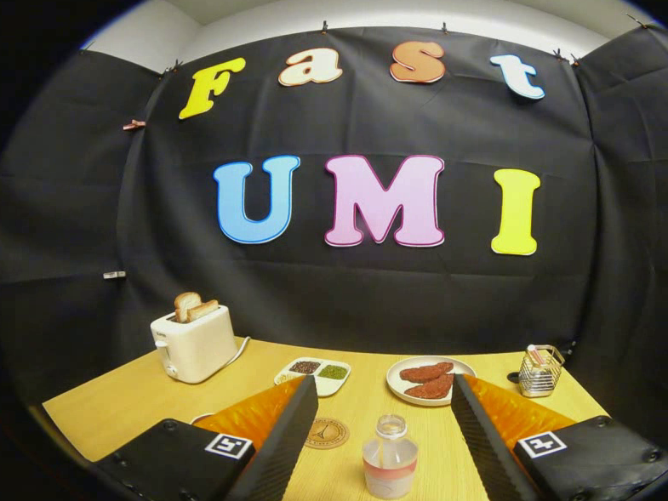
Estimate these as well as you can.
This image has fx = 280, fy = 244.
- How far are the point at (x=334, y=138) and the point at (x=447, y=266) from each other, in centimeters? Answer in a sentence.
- The Euclidean distance from the point at (x=334, y=138) to the point at (x=447, y=266) measures 56.3 centimeters.
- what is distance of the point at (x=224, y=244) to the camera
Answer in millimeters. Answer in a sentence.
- Seen from the camera, the point at (x=224, y=244) lies at a depth of 894 millimeters.
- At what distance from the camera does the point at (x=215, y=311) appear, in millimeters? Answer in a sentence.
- The distance from the camera to the point at (x=215, y=311) is 641 millimeters.
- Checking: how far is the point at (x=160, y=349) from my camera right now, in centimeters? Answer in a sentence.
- The distance between the lens and the point at (x=160, y=349) is 51.5 centimeters.
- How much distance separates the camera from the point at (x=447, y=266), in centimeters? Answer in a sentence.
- The range from the camera to the point at (x=447, y=266) is 74.5 centimeters.
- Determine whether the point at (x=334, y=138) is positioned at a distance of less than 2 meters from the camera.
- yep
